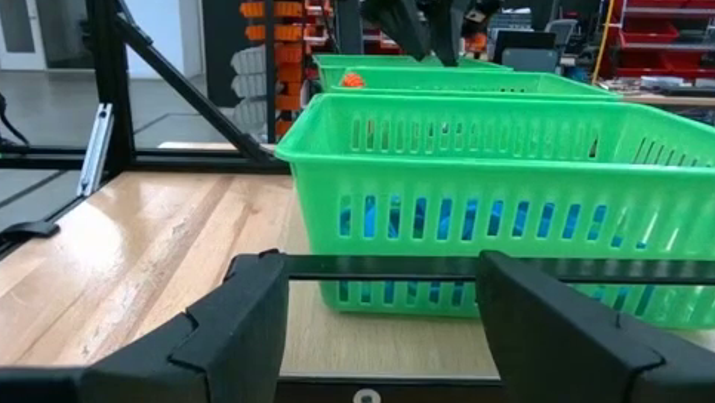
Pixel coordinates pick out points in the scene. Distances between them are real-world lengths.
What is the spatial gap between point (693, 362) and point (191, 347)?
0.06m

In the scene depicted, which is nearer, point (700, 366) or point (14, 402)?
point (14, 402)

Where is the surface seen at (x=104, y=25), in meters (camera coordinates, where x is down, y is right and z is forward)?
(-0.249, -0.361, 0.650)

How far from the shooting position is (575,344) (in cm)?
7.1

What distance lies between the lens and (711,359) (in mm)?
63

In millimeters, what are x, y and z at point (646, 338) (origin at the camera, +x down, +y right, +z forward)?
(19, 40, 68)

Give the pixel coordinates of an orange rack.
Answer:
[282,9]

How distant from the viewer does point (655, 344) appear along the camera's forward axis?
66 millimetres

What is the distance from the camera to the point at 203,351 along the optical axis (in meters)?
0.06

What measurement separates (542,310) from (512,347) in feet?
0.05

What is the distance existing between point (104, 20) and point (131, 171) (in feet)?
0.76

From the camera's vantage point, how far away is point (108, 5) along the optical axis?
64.5 cm

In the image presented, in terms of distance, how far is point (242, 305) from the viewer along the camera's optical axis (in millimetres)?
76

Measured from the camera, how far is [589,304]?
3.13 inches

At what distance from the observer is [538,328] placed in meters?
0.08

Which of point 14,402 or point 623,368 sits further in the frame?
point 623,368

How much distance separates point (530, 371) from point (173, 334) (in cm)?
5.9
